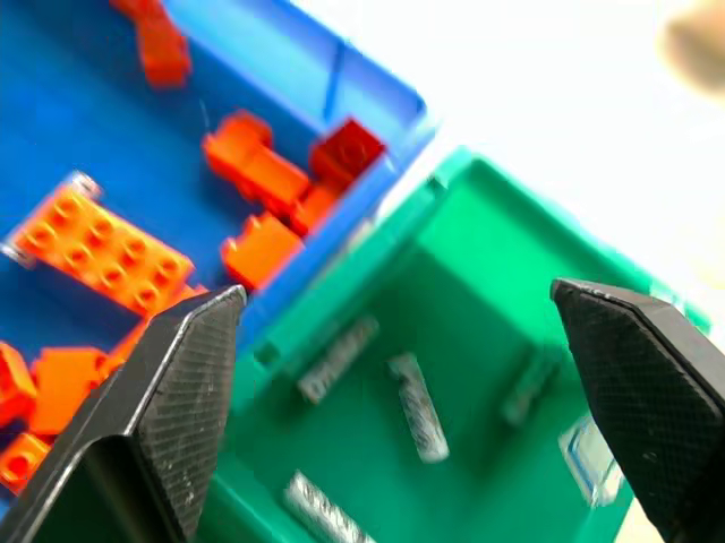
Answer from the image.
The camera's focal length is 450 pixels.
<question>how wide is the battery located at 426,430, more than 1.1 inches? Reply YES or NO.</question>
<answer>NO</answer>
